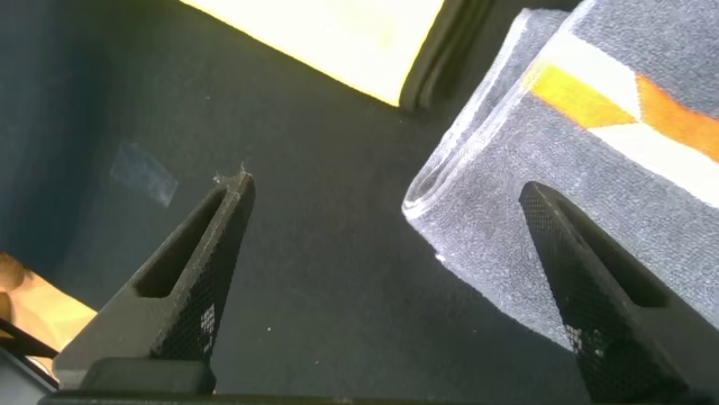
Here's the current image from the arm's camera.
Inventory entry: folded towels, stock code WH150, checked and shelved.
How far away from the viewer does point [318, 361] sit?
It's 278 mm away.
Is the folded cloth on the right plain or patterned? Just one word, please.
Patterned
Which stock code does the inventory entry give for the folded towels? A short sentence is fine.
The stock code is WH150.
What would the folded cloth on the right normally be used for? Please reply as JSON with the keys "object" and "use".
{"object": "towel", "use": "drying or wiping things"}
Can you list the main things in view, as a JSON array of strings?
["yellow folded cloth", "grey towel with orange and white bands", "dark surface", "piece of clear tape", "two black gripper fingers"]
Compute the depth of the grey towel at [463, 200] in camera coordinates.
Approximately 187 mm.
